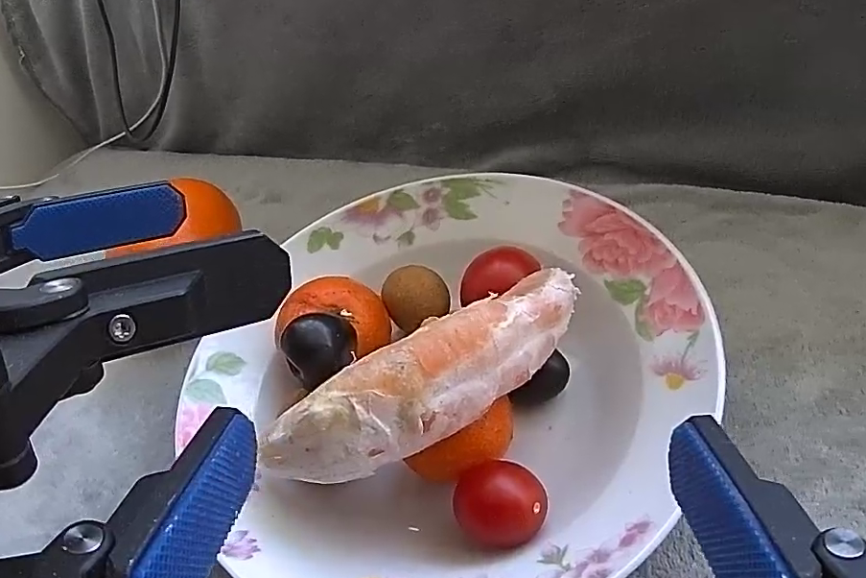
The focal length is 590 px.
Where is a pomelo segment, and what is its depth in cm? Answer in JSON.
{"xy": [426, 378], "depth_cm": 14.0}
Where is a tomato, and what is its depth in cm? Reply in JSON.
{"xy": [498, 503], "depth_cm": 14.5}
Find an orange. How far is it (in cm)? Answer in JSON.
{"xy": [210, 210], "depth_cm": 24.8}
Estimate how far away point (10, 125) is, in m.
0.404
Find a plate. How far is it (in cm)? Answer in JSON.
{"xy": [598, 575], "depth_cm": 12.3}
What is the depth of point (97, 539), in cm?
6.6
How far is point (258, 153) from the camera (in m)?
0.386
